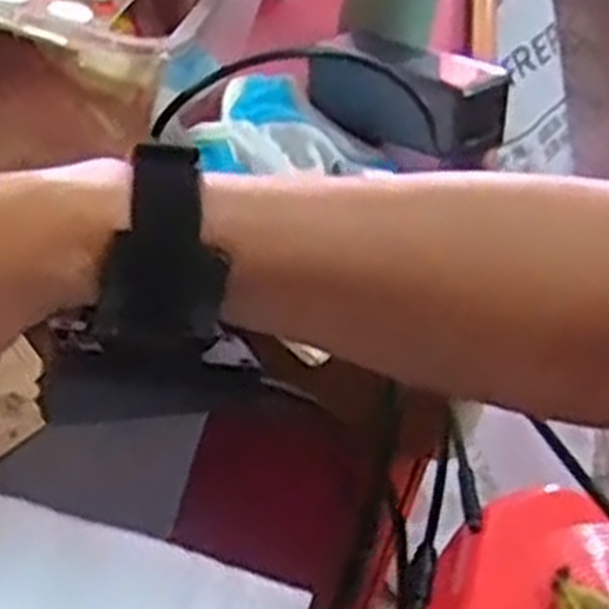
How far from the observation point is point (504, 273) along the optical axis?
0.341 metres

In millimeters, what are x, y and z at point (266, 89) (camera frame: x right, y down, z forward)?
(-25, -144, 754)

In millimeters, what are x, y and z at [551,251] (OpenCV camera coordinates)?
(72, -16, 336)

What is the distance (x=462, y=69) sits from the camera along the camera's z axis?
0.730 meters

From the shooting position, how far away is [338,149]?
2.302ft

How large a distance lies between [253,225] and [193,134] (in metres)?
0.318

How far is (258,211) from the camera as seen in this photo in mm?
343

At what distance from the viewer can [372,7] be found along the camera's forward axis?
2.722 feet

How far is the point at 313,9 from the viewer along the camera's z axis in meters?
0.898

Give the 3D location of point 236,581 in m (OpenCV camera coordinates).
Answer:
(-0.023, 0.094, 0.396)

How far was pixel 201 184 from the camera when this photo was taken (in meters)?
0.347

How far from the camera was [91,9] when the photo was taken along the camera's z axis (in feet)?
1.738

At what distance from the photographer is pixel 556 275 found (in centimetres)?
33.9
